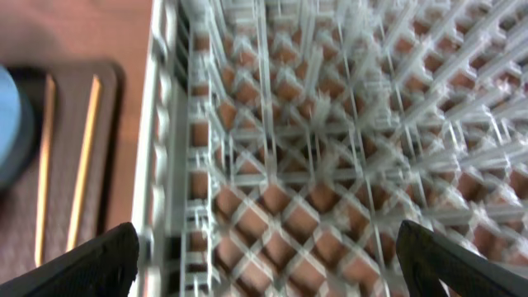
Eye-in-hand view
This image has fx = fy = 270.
In this wrist-cam shot, is the light blue cup on the left or the right side of the fingers?
(1) left
(2) right
=> 1
